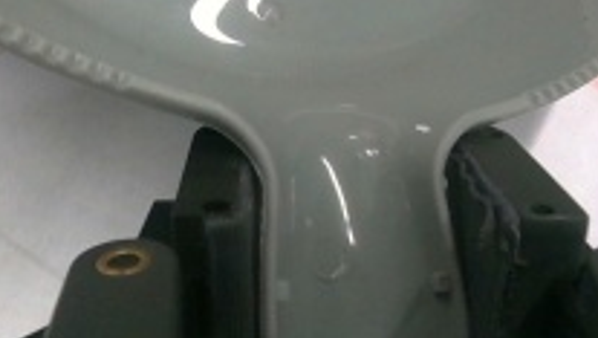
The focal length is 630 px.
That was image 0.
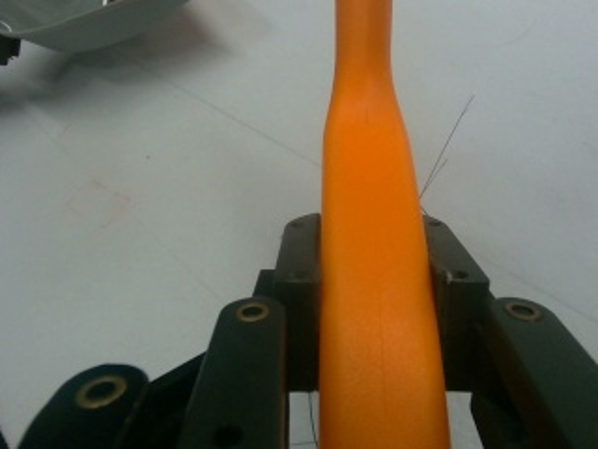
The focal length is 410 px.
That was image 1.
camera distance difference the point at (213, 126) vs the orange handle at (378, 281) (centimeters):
20.1
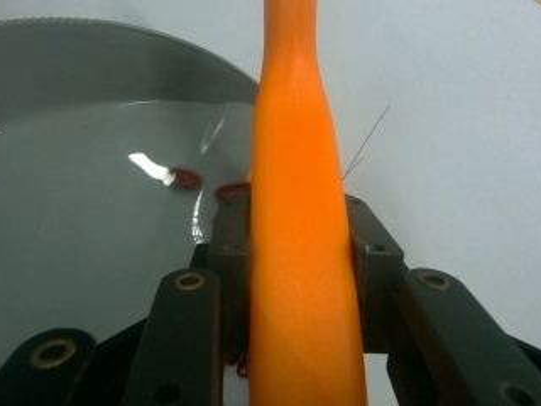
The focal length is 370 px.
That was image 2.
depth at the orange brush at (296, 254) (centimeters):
8.1
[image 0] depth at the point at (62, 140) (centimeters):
12.5
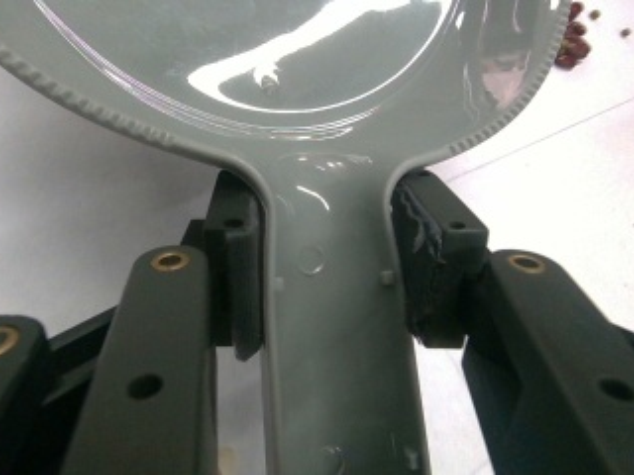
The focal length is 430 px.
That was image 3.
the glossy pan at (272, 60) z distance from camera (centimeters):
12.0
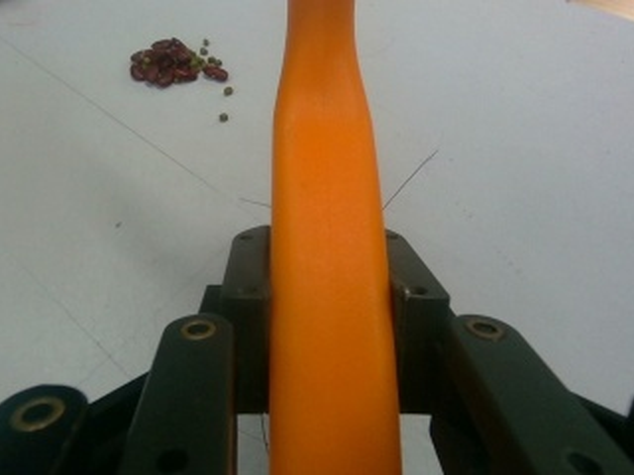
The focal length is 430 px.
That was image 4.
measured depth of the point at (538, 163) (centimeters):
24.8
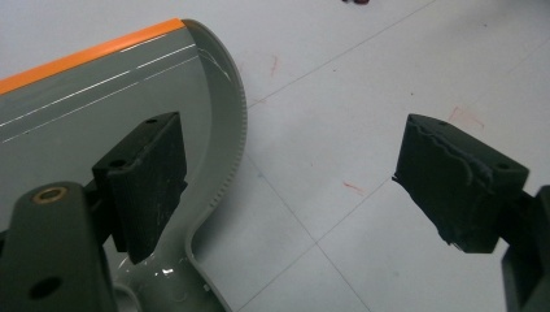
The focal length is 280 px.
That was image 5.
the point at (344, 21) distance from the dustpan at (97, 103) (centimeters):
19.5
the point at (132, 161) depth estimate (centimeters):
7.1
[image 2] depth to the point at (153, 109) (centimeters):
18.1
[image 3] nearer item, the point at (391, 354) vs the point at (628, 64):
point at (391, 354)
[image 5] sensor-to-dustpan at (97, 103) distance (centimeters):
17.3
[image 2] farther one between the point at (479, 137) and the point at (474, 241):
point at (479, 137)
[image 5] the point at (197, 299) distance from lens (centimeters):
12.5
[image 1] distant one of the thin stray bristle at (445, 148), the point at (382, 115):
thin stray bristle at (445, 148)
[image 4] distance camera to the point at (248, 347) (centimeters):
7.7
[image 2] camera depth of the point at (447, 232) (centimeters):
16.5
